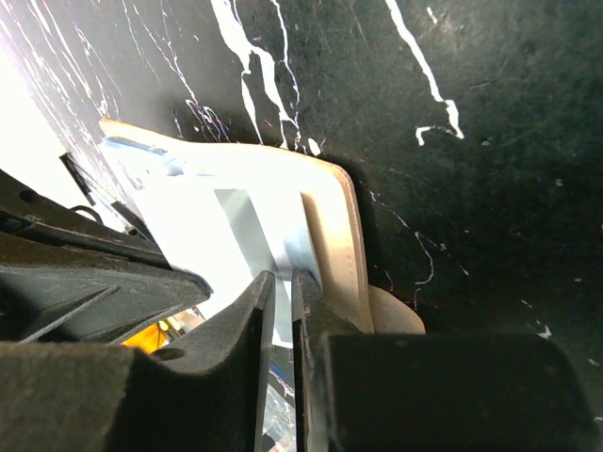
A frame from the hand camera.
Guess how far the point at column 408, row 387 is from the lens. roughly 31 mm
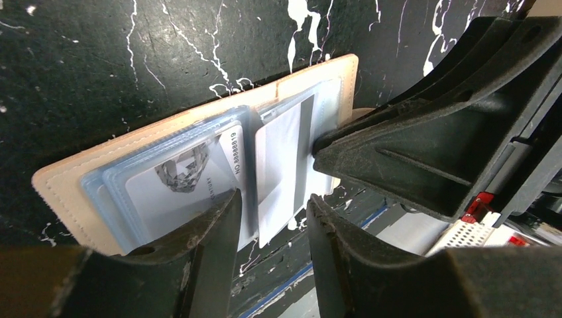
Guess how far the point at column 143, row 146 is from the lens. roughly 112 mm
